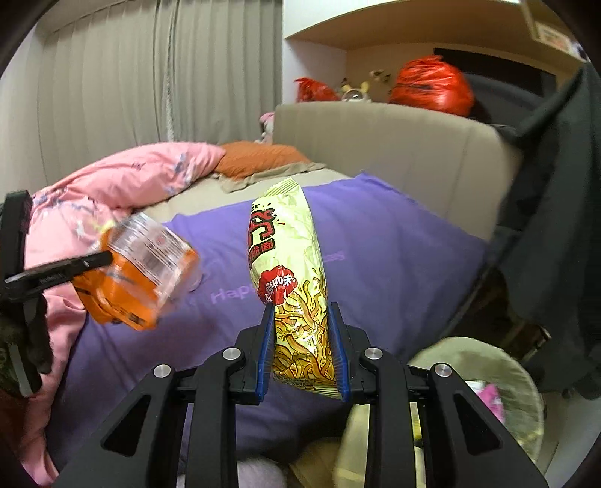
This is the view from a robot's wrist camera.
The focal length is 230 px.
Could you estimate how far the spot at (476, 224) is from the camera, in centimeters?
54.5 cm
For this image, is the spot at (473, 196) less than 120 cm away from the camera? Yes or no?
Yes
Find the depth of the spot at (299, 220). (Unit: centimeters)
15.2 cm
In three-dimensional space, how far apart are the spot at (476, 224) and the spot at (473, 196), in centimeters?
8.3 cm
dist the spot at (465, 139) to the spot at (332, 277), in centimeters?
58.5 cm
What's the depth to the spot at (465, 139), in centimeters?
50.1 cm
